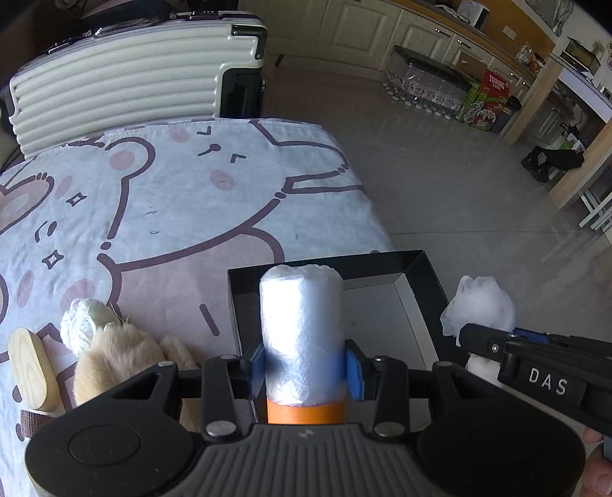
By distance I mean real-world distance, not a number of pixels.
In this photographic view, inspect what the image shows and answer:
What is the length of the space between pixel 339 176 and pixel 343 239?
0.127 metres

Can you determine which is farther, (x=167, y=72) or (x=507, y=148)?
(x=507, y=148)

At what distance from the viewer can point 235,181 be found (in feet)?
1.190

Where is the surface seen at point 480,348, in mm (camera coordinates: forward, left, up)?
(145, -106, -43)

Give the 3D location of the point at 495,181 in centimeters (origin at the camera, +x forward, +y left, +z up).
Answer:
(94.6, -79.7, 40.3)

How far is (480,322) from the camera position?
152 millimetres

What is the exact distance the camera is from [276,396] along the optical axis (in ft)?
0.419

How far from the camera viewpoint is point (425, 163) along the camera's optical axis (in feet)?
2.758

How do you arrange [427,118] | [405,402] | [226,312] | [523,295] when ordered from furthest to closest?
[427,118]
[523,295]
[226,312]
[405,402]

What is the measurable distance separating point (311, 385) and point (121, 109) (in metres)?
0.506

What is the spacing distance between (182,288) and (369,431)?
25.6 centimetres

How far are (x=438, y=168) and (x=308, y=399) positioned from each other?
3.142 ft

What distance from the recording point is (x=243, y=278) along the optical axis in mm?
233

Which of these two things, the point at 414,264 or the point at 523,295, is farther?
the point at 523,295

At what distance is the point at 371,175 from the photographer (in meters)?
0.724

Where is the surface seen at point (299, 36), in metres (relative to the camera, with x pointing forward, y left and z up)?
(0.915, 0.024, 1.062)

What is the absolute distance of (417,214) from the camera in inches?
27.05

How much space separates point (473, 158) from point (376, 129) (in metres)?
0.486

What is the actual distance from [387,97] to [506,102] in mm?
779

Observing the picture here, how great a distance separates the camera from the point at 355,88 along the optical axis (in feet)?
3.483

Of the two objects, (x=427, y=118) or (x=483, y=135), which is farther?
(x=483, y=135)

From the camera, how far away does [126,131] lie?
0.364 meters

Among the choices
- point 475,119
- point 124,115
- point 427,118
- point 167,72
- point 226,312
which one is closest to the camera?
point 226,312
